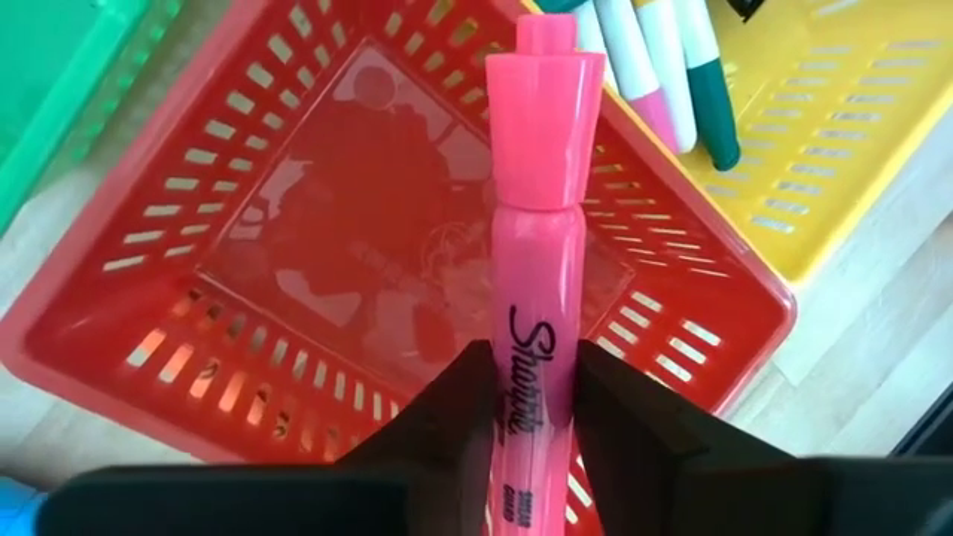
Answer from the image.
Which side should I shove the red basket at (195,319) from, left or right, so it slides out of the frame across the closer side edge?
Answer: right
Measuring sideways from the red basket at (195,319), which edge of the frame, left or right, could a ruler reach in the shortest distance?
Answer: left
